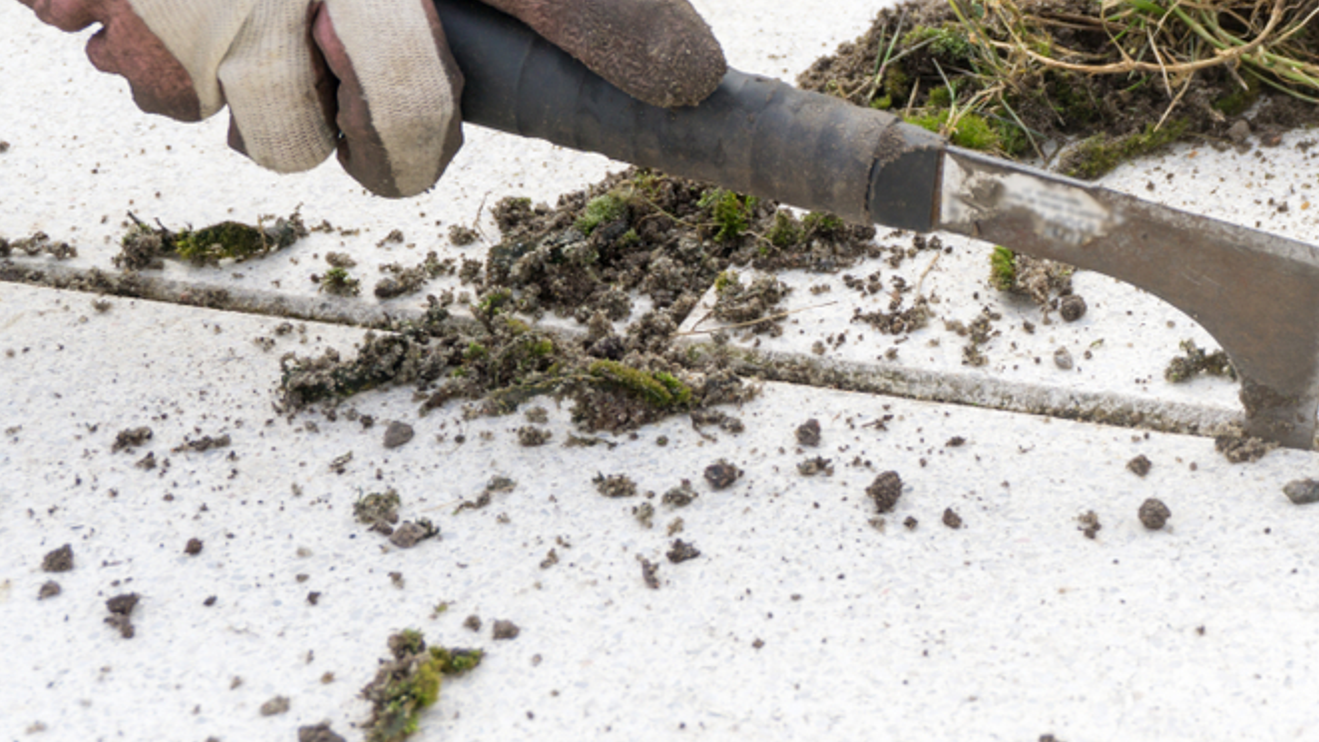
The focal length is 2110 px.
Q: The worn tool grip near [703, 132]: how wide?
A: Roughly 2.3 cm.
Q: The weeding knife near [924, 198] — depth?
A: Roughly 42.5 cm.
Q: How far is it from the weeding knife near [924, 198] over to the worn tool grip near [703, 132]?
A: Roughly 4.7 cm.
